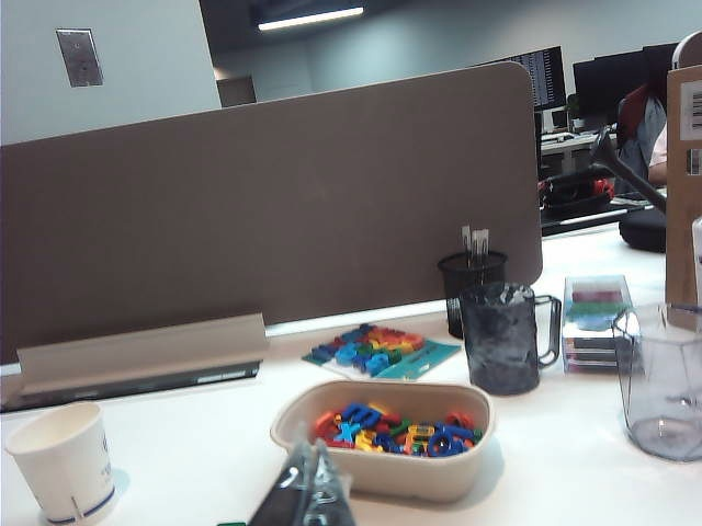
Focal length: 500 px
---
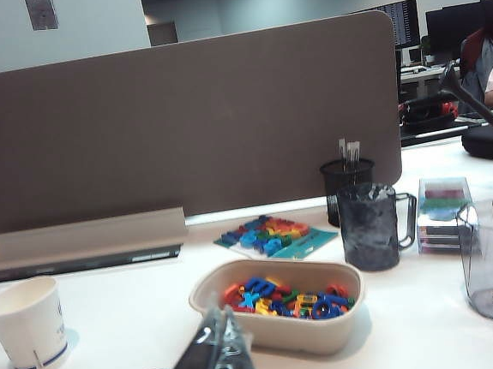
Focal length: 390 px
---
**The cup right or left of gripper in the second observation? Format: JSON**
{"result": "left"}

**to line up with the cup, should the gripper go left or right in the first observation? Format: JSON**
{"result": "left"}

